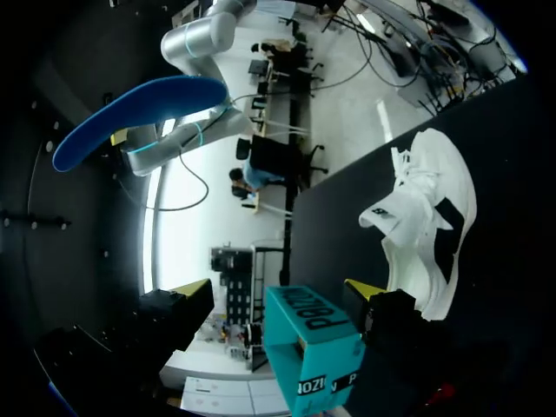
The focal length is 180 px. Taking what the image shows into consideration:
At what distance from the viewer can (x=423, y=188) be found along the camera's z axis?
16.5 centimetres

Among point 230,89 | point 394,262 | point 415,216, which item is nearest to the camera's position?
point 415,216

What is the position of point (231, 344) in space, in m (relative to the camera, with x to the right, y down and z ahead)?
(-0.899, 2.524, 2.788)

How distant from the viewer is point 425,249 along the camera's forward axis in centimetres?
14.8

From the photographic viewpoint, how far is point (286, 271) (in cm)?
309.3

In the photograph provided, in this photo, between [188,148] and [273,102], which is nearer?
[188,148]

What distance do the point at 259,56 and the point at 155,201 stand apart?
168.05 inches

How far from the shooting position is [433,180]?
0.163 meters

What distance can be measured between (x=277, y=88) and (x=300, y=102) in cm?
63.3

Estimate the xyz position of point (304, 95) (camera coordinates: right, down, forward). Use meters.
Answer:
(0.523, -2.339, 3.103)

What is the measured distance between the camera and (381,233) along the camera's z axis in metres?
0.341

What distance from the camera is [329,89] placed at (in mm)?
2102

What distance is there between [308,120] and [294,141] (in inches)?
26.95

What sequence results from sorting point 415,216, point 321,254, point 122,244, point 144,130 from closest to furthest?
1. point 415,216
2. point 144,130
3. point 321,254
4. point 122,244

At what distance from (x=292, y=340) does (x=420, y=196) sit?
75.6 cm

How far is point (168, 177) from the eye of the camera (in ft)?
9.476

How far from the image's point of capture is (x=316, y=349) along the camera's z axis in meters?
0.272

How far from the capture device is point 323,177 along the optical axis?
2.212 m

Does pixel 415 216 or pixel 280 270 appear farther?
pixel 280 270

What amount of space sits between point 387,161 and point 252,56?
506.0cm

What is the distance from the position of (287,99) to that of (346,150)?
2655 millimetres

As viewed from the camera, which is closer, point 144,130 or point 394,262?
point 394,262

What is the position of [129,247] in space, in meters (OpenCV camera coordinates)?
(-2.513, 0.576, 2.319)
